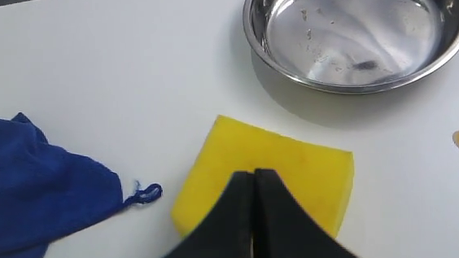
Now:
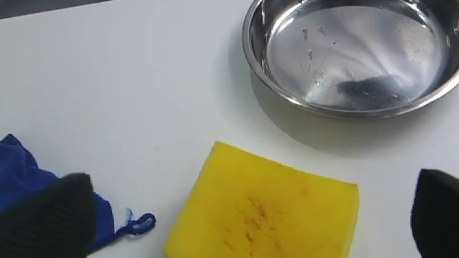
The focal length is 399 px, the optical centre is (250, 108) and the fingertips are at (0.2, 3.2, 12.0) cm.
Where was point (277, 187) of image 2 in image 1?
[277, 156]
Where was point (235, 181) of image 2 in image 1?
[237, 151]
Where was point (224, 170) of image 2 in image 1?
[226, 142]
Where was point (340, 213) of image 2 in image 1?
[335, 178]
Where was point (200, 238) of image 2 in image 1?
[205, 201]
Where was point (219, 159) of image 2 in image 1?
[221, 132]
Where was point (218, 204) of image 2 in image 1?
[221, 172]
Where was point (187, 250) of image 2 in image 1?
[193, 212]
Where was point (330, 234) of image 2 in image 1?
[325, 198]
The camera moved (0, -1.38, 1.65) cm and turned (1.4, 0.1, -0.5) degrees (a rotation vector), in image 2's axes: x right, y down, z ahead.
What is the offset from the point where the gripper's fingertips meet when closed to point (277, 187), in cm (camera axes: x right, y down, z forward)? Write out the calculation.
In image 1: (277, 156)
Lens distortion: small
Without the rotation = (277, 156) rotated by (-1.4, -0.1, 0.5) degrees = (276, 166)
Disparity in y = 166 - 187 = -21 px
Pixels from centre = 166 - 108 = 58 px
Depth = (focal length · move down - pixels from centre · move ahead) / disparity = (399 · (-1.38) - 58 · 1.65) / (-21) = (-550.62 - 95.7) / (-21) = -646.32 / (-21) = 30.8 cm
Right of the camera = (x - centre x) · depth / focal length = (277 - 250) · 30.8 / 399 = 2.1 cm
Down from the camera = (y - centre y) · depth / focal length = (187 - 108) · 30.8 / 399 = 6.1 cm
Offset = (right, down, depth) - fingertips = (2.1, 6.1, 30.8) - (0.2, 3.2, 12.0) = (1.9, 2.9, 18.8) cm
If I closed now, would that point be between the fingertips? no
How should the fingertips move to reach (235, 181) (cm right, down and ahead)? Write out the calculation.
In image 1: (237, 151)
Lens distortion: small
Without the rotation = (237, 151) rotated by (-1.4, -0.1, 0.5) degrees = (236, 161)
Disparity in y = 161 - 181 = -20 px
Pixels from centre = 161 - 108 = 53 px
Depth = (focal length · move down - pixels from centre · move ahead) / disparity = (399 · (-1.38) - 53 · 1.65) / (-20) = (-550.62 - 87.45) / (-20) = -638.07 / (-20) = 31.9 cm
Right of the camera = (x - centre x) · depth / focal length = (235 - 250) · 31.9 / 399 = -1.2 cm
Down from the camera = (y - centre y) · depth / focal length = (181 - 108) · 31.9 / 399 = 5.8 cm
Offset = (right, down, depth) - fingertips = (-1.2, 5.8, 31.9) - (0.2, 3.2, 12.0) = (-1.4, 2.6, 19.9) cm
If I closed now, would that point be between the fingertips? no
